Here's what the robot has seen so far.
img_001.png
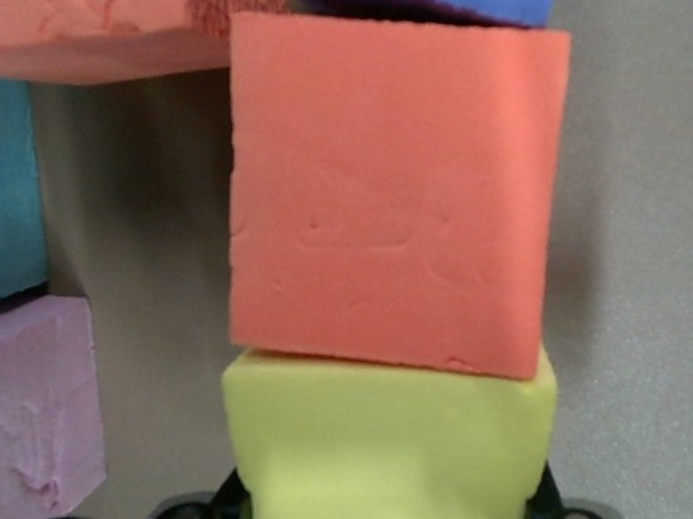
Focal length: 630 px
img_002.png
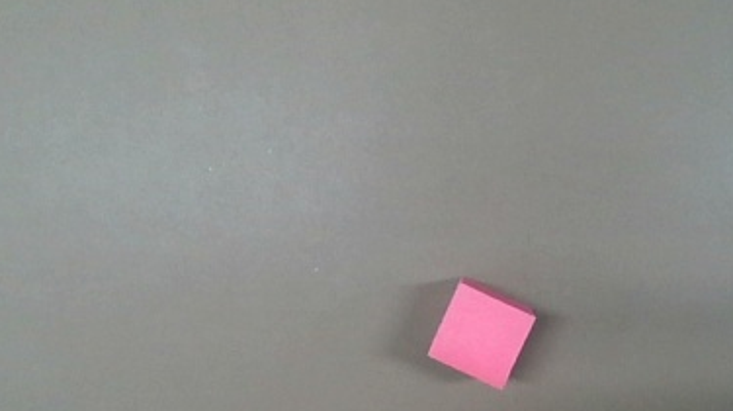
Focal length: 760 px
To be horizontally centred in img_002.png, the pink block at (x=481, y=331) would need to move left.
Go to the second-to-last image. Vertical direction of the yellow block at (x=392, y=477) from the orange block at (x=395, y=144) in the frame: down
